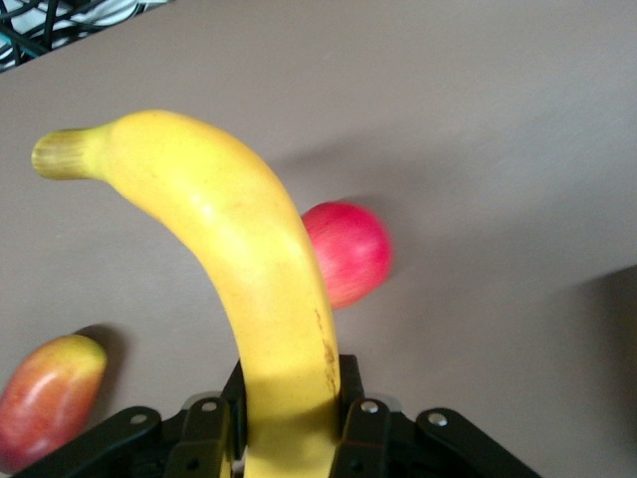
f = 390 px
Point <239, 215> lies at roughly 11.3 centimeters from the camera.
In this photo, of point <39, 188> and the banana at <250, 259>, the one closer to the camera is the banana at <250, 259>.
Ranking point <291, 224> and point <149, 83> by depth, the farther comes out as point <149, 83>.
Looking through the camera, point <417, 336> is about 31.4 centimeters away.
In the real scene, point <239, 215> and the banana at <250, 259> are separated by 1.3 centimeters, point to point.
